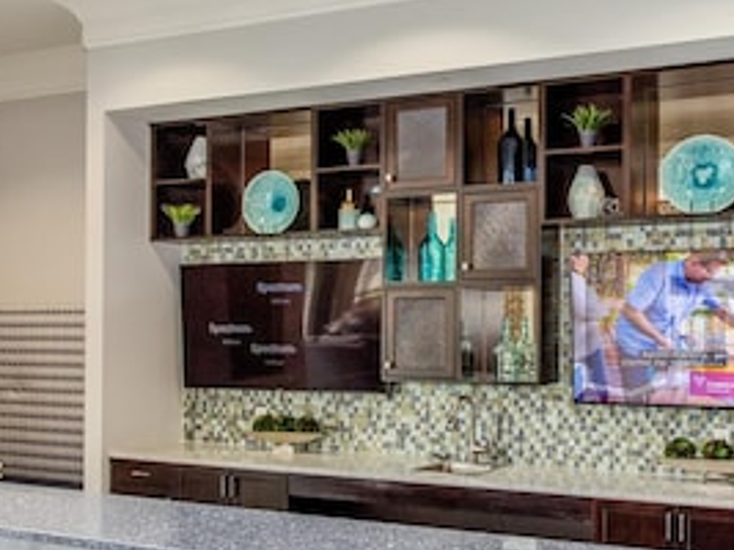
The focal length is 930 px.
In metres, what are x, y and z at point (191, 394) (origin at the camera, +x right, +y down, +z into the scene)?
(-1.01, 0.71, 5.63)

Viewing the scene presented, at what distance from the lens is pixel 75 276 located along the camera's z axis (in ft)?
20.3

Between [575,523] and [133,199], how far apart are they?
307 centimetres

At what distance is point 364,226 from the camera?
484cm

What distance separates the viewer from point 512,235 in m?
4.24

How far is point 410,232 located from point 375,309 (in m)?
0.46

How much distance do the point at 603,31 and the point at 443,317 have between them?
151cm

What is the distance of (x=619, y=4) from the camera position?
12.5ft

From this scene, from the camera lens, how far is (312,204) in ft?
16.3

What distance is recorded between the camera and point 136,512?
101 inches

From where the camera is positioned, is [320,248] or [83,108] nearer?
[320,248]

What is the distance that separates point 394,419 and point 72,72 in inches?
122

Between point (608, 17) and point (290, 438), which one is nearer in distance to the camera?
point (608, 17)

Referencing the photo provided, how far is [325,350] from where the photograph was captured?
197 inches

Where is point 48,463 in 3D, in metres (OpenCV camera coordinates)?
(-1.95, 1.19, 6.07)

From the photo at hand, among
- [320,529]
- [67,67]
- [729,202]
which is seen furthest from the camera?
[67,67]

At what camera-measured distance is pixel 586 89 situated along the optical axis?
4.20 meters

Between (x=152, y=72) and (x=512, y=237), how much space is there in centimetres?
216

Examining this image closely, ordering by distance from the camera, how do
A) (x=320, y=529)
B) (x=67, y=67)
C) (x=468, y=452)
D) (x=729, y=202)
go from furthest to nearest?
1. (x=67, y=67)
2. (x=468, y=452)
3. (x=729, y=202)
4. (x=320, y=529)

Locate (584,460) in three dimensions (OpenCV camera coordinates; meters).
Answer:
(1.04, 0.89, 4.28)

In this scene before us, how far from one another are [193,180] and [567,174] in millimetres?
2185

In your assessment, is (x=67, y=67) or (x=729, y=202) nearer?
(x=729, y=202)

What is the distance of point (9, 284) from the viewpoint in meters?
6.46
